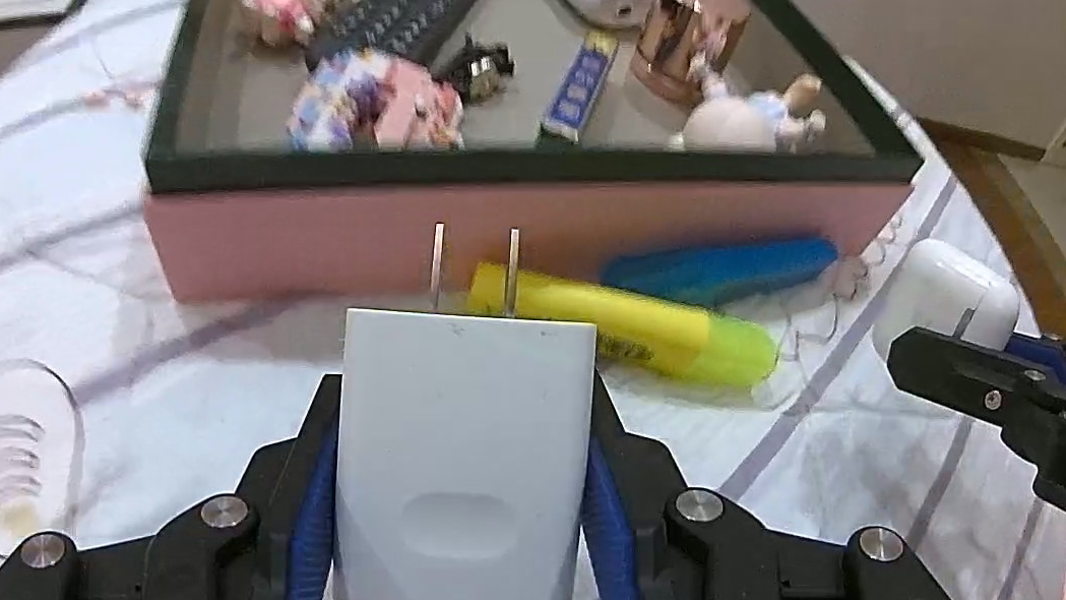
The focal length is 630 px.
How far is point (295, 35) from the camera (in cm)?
26.4
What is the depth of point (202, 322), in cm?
17.9
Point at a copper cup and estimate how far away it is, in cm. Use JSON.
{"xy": [691, 32], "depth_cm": 26.4}
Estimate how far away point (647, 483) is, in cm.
8.4
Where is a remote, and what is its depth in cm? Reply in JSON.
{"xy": [413, 7], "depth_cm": 27.8}
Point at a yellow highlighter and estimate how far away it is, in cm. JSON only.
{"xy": [630, 338], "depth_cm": 18.4}
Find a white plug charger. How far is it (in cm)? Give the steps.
Position in the image: (462, 456)
Edge pixels: (340, 415), (590, 430)
Apparent size = √((590 − 340)² + (430 − 415)²) = 250 px
Real size ≈ 3.8 cm
Distance = focal length × real size / apparent size = 630 × 3.8 / 250 = 9.6 cm
